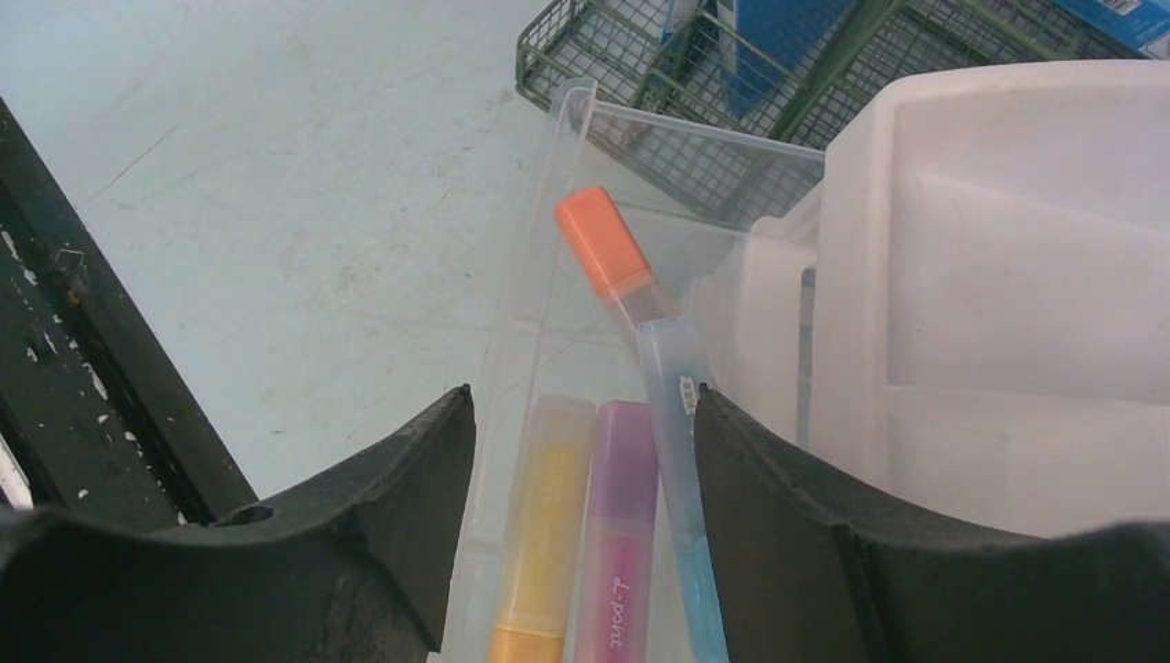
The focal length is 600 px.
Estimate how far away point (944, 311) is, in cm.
18.9
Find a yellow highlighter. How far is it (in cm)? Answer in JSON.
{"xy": [542, 535], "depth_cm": 19.6}
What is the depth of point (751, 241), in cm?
26.4
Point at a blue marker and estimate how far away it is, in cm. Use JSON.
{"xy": [672, 352], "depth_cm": 20.4}
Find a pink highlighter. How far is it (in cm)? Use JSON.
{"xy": [622, 477], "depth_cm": 20.3}
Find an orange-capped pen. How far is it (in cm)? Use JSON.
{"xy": [591, 221], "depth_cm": 23.0}
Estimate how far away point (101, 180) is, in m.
0.358
